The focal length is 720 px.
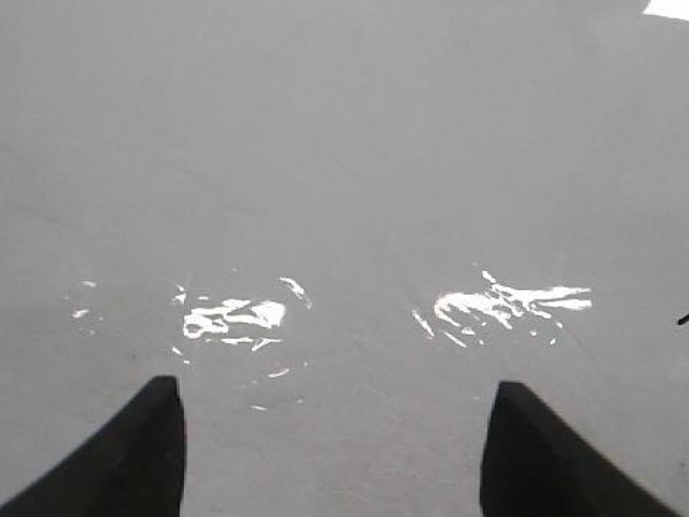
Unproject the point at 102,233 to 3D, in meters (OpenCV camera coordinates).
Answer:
(-0.076, -0.008, 0.227)

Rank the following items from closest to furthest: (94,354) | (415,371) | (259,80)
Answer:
(94,354), (259,80), (415,371)

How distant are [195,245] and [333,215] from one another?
51 mm

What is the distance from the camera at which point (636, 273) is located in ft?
1.044

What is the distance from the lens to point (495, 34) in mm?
289

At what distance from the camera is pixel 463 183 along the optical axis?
0.282 metres

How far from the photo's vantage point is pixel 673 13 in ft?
1.080

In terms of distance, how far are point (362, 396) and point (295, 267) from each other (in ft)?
0.175

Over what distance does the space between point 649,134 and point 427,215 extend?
12.1cm

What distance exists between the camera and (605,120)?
0.312 m

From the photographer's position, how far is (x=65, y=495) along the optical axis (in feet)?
0.258

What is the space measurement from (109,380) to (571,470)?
17.2 cm

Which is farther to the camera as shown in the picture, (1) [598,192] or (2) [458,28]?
(1) [598,192]

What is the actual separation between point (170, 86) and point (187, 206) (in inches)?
1.57

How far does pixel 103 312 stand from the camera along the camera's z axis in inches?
8.95

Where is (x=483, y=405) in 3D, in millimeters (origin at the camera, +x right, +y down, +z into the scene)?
(54, 57, 285)

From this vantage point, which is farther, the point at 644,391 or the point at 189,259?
the point at 644,391

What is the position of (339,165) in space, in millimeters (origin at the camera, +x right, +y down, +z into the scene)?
(-2, -34, 260)

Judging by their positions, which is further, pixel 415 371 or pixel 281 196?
pixel 415 371

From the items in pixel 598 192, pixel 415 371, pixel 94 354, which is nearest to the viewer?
pixel 94 354

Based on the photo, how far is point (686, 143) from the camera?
33.2 cm

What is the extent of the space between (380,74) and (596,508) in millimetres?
210

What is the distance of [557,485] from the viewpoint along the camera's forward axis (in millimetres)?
87
